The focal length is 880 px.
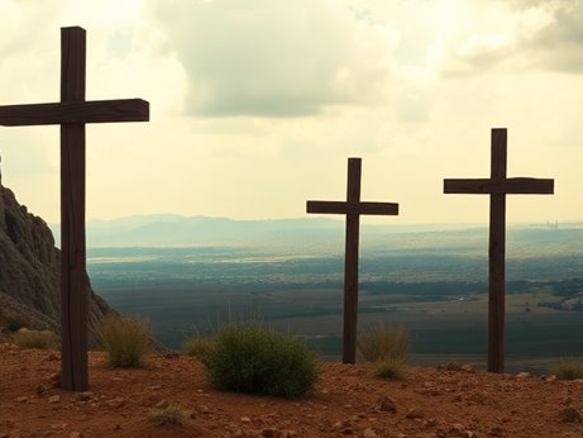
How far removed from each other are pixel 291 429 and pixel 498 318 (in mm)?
7931

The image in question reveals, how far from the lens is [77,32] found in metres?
11.2

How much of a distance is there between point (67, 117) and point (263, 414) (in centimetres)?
441

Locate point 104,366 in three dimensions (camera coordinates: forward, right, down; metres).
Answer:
(12.97, -2.75, 2.16)

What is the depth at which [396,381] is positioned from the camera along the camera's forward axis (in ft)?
43.4

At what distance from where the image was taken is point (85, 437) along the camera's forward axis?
8792 millimetres

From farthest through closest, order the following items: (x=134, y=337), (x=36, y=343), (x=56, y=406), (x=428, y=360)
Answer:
(x=428, y=360), (x=36, y=343), (x=134, y=337), (x=56, y=406)

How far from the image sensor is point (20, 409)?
9.90m

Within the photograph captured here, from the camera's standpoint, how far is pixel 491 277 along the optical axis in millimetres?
16181

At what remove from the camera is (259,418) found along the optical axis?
9808 mm

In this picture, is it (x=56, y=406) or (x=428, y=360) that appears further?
(x=428, y=360)

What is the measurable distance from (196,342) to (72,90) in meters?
5.27

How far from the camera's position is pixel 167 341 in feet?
257

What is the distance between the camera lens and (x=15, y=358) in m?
13.8

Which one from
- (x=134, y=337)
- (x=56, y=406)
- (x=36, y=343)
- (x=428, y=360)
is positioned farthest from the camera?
(x=428, y=360)

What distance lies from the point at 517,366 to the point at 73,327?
2455 inches

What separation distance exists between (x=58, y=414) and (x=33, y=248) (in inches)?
1648

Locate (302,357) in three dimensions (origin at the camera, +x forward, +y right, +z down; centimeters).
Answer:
(1123, 15, 176)

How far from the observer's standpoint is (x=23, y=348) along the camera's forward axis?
1582cm

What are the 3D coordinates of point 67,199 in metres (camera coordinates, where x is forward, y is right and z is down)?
(11.01, -2.79, -0.25)

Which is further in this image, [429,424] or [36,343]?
[36,343]

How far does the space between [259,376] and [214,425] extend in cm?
171

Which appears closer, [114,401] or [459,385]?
[114,401]
